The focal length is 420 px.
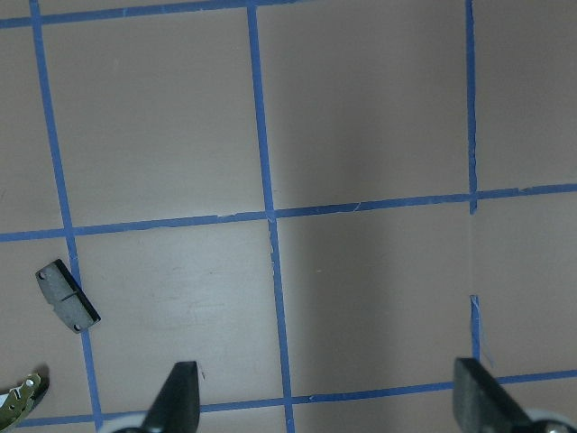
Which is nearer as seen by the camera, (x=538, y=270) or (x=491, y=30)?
(x=491, y=30)

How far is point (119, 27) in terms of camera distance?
18.33 inches

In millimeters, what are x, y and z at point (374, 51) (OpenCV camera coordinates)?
(95, -189, 475)

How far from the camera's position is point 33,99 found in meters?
0.47

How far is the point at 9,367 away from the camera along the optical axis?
0.52m

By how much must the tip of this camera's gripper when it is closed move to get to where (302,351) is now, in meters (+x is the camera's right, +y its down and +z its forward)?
(0.002, 0.109, 0.362)

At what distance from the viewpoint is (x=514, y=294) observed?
0.52 metres

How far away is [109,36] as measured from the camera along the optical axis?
467 mm

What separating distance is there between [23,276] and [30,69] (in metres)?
0.24

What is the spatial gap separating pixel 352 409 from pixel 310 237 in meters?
0.23

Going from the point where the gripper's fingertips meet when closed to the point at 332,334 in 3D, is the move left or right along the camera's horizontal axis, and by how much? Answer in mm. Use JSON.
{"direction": "right", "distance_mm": 39}

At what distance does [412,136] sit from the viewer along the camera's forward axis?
1.603ft

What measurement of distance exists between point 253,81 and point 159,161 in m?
0.14

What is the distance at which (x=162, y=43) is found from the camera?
46.9cm

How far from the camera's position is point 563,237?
0.51 meters

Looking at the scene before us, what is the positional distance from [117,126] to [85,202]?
97mm

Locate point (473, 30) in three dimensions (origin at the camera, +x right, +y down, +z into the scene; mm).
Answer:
(208, -214, 474)

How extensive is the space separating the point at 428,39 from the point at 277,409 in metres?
0.48

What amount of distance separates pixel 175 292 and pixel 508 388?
0.44 m

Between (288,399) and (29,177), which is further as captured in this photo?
(288,399)

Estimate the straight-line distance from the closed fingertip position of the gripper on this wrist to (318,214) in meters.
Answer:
0.34

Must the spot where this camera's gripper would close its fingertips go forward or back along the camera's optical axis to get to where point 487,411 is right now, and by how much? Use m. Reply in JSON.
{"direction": "back", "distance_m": 0.041}

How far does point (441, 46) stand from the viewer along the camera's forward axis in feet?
1.56

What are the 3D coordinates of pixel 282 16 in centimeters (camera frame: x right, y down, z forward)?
(-0.9, -22.6, 46.8)

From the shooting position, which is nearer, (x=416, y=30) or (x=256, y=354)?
(x=416, y=30)
